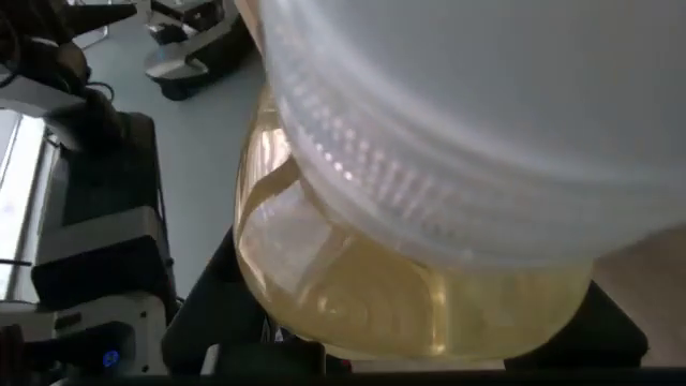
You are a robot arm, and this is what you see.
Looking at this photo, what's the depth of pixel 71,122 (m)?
0.51 m
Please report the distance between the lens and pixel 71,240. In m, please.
0.47 m
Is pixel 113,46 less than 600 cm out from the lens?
yes
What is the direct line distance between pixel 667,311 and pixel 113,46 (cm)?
305 cm
